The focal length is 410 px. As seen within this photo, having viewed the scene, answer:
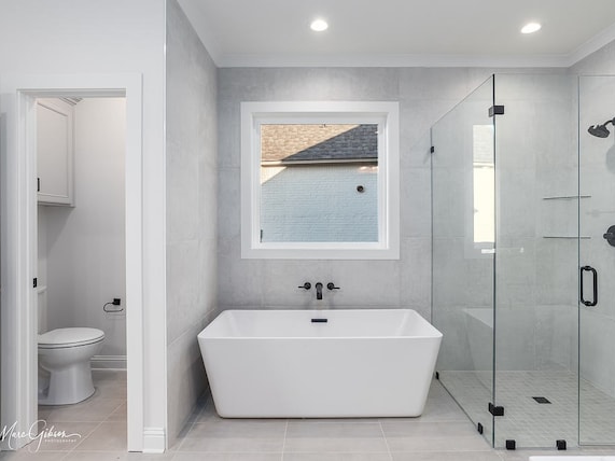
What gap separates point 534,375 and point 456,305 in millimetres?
646

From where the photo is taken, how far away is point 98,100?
11.6ft

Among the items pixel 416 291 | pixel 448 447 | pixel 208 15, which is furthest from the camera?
pixel 416 291

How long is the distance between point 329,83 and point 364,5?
815 mm

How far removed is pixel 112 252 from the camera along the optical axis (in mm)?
3541

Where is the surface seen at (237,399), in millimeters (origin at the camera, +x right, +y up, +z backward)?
(-432, -1042, -2543)

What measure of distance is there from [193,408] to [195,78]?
2187 millimetres

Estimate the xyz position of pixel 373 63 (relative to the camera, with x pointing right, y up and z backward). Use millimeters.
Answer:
(534, 1357, -3306)

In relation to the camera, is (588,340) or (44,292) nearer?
(588,340)

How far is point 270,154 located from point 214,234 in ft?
2.77

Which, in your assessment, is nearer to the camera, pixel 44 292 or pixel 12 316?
pixel 12 316

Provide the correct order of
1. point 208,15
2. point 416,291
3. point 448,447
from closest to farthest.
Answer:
point 448,447 → point 208,15 → point 416,291

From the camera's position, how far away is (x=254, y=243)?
3.45 meters

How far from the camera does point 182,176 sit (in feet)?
8.13

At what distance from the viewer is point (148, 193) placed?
2.22 meters

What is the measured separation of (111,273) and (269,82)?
2.09 metres

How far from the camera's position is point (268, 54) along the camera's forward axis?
3.29 metres

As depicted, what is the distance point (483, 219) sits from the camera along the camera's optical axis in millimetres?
2402

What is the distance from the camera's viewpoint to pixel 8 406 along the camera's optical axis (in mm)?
2255

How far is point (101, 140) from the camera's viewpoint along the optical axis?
355 centimetres

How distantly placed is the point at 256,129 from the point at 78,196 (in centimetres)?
163

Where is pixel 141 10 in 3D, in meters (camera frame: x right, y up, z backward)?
(-0.89, 1.18, -2.22)
